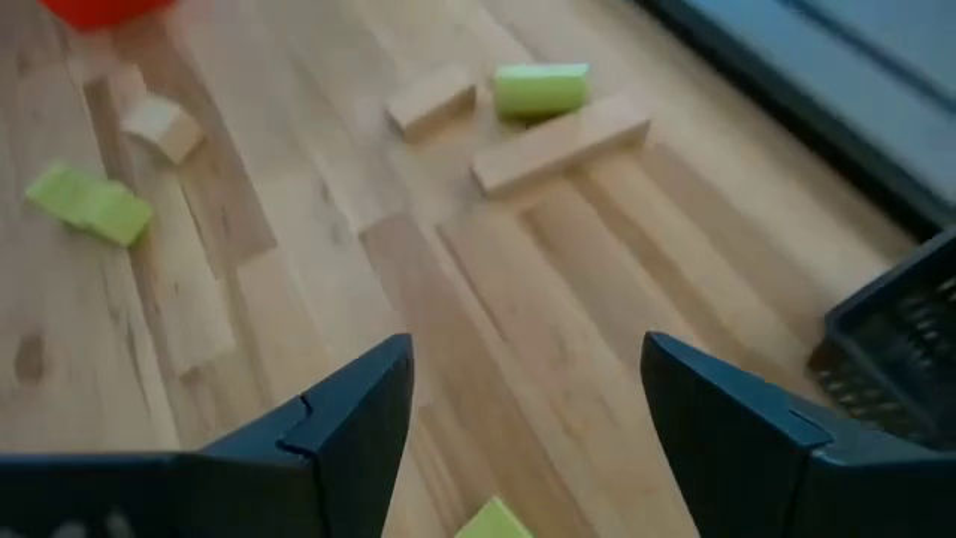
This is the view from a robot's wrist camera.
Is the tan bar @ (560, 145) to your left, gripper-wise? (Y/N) N.
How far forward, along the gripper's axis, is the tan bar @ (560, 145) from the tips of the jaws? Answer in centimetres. ~22.0 centimetres.
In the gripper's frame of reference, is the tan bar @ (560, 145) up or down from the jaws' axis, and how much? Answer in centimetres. Up: 2.1 centimetres.
